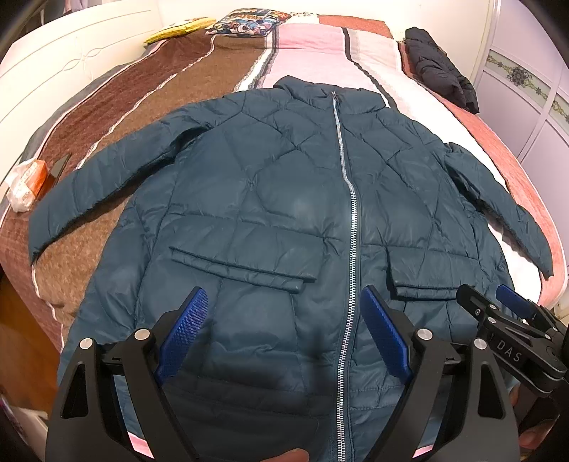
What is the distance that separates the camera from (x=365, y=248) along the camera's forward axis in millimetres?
204

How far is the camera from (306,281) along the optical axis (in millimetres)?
184

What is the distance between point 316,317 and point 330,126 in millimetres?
291

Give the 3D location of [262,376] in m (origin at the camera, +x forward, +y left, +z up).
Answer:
(0.146, 0.015, -0.112)

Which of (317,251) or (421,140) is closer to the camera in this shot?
(317,251)

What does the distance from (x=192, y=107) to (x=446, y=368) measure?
0.44m

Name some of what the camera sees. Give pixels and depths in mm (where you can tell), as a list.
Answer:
- teal quilted puffer jacket [277,198]: 220 mm
- silver zipper [354,221]: 214 mm
- folded black jacket [441,71]
- patterned cushion [245,21]

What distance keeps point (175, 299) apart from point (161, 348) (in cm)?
11.3

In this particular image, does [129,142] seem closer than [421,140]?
Yes

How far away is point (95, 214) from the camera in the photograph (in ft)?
0.80

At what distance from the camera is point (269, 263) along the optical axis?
0.18 meters

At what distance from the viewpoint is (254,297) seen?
175 millimetres

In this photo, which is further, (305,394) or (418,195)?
(418,195)

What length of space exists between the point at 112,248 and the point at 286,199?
194 millimetres

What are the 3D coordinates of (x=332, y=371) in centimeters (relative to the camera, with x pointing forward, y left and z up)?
(15.9, -4.4, -11.7)

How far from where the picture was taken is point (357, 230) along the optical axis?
210mm

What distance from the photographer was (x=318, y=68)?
0.58 meters

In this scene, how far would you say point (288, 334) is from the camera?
16.7 centimetres
